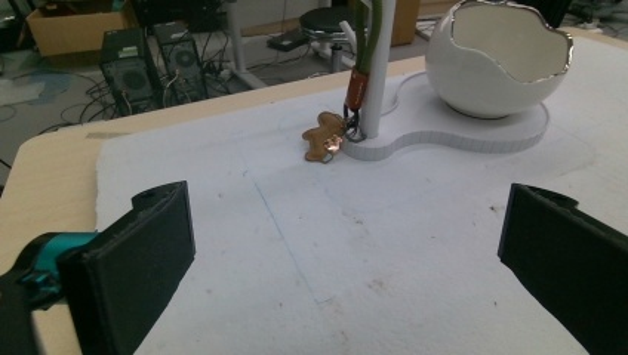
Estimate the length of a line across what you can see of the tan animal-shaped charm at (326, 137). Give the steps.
Real size: about 3.7 cm
Edge pixels: (304, 132), (340, 141)
Size in pixels = sqrt((340 - 304)^2 + (141 - 132)^2) = 37 px
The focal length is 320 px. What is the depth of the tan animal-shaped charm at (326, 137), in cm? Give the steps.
Distance from the camera = focal length * real size / size in pixels = 320 * 3.7 / 37 = 32.0 cm
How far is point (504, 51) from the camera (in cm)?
36.8
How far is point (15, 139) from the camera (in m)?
1.493
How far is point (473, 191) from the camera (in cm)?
28.4
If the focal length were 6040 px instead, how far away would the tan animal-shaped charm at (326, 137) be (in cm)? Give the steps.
Distance from the camera = focal length * real size / size in pixels = 6040 * 3.7 / 37 = 604.0 cm
